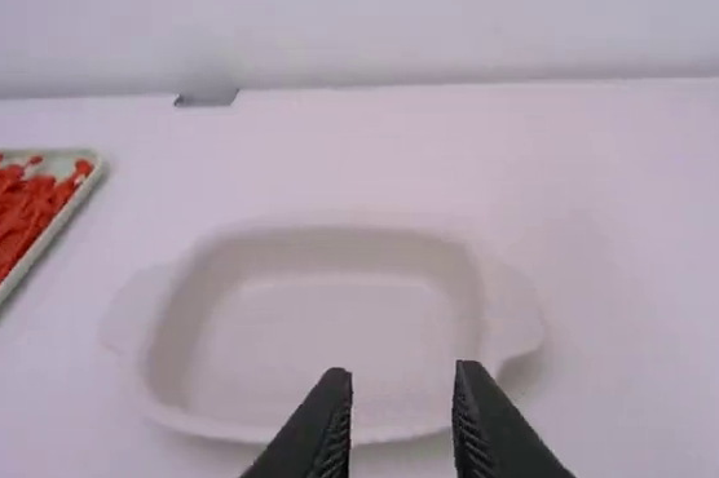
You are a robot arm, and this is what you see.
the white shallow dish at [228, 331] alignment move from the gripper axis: left by 10.9 cm / down by 13.4 cm
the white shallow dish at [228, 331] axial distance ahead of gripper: 17.9 cm
